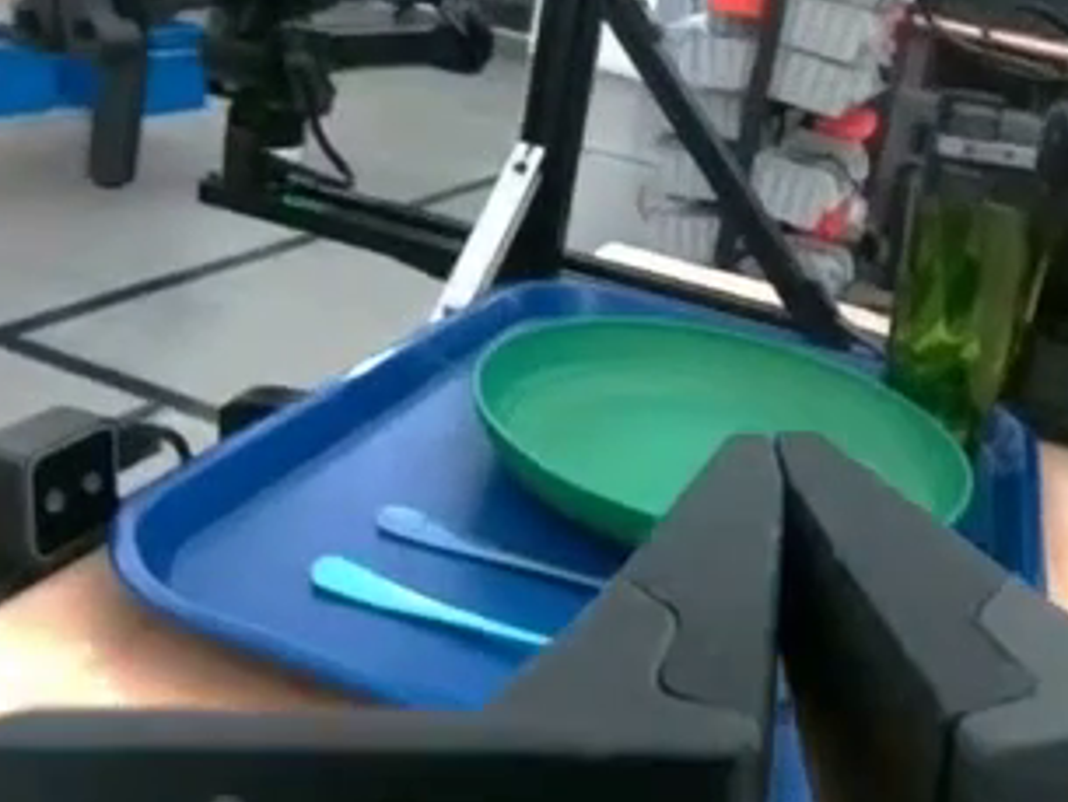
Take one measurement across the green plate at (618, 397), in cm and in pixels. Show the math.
Actual span ≈ 23.0 cm
Edges: (491, 430), (943, 430)
Span in pixels = 943 - 491 = 452 px
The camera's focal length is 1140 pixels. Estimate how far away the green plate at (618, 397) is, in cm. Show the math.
Distance from the camera = focal length × actual span / span in pixels = 1140 × 23.0 / 452 = 58.0 cm
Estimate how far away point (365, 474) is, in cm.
51.8
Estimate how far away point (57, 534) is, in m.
0.407
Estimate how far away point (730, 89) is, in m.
2.898
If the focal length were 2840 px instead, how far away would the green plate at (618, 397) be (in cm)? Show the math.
Distance from the camera = focal length × actual span / span in pixels = 2840 × 23.0 / 452 = 144.5 cm
